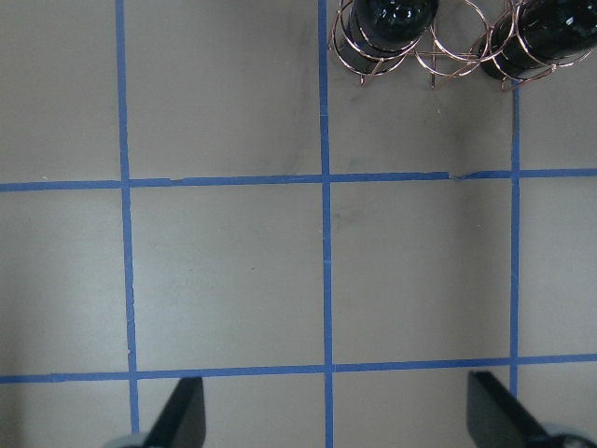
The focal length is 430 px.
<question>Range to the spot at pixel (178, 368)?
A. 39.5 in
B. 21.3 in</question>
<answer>B</answer>
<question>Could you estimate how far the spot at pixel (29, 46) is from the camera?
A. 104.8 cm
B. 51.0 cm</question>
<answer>B</answer>
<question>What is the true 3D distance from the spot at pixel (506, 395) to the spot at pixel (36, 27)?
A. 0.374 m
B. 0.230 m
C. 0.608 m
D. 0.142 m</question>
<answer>C</answer>
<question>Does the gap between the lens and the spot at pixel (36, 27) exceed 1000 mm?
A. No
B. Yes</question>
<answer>A</answer>
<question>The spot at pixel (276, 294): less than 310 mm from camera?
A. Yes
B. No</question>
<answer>B</answer>
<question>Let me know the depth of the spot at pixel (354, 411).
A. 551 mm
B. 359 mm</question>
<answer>A</answer>
